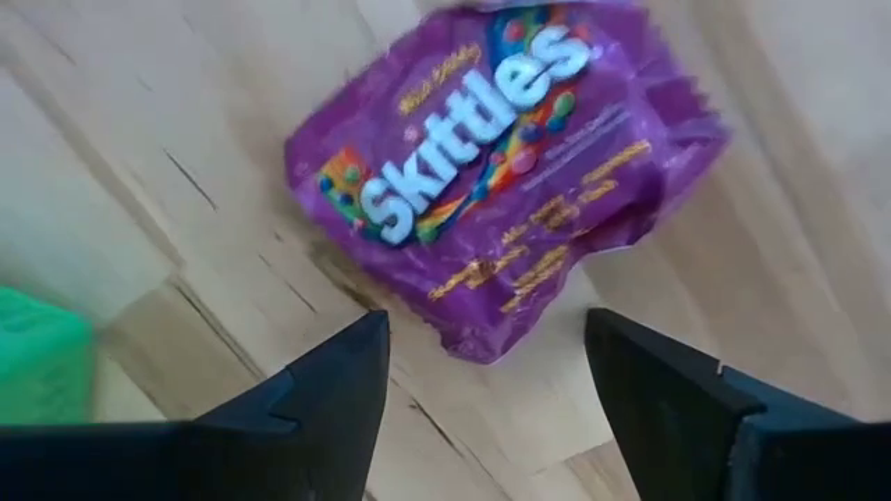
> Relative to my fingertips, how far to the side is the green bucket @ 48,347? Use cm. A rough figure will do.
Probably 11 cm to the left.
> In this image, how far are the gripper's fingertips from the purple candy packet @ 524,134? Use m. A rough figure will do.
About 0.05 m from the purple candy packet @ 524,134.
